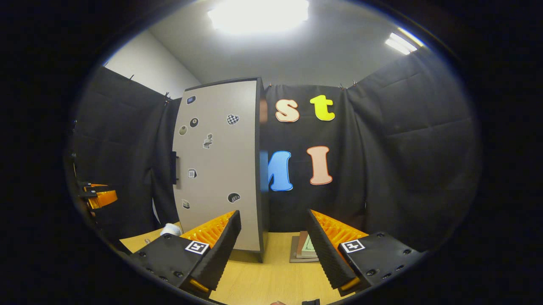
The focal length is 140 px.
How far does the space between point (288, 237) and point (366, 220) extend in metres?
0.540

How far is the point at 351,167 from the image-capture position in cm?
82.9

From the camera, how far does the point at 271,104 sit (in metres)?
1.058

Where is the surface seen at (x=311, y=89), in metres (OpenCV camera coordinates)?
(0.355, -0.696, 1.073)

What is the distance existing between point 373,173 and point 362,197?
198 mm

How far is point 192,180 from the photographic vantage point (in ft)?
1.452

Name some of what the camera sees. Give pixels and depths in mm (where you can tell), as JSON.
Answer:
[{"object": "cabinet", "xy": [218, 163], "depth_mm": 460}, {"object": "table", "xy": [271, 279]}]

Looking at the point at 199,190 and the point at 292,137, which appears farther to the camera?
the point at 292,137

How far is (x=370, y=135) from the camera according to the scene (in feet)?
2.464

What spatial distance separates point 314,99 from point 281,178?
80.8cm

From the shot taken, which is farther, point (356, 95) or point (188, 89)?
point (356, 95)

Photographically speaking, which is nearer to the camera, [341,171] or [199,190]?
[199,190]

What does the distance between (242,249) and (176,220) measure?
3.007 ft

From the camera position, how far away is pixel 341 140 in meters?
0.928

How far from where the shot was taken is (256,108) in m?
0.492

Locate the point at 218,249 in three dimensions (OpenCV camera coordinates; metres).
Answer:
(-0.038, 0.076, 0.068)

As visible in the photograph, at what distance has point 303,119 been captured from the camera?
100.8 centimetres

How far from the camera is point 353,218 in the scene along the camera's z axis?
737 millimetres
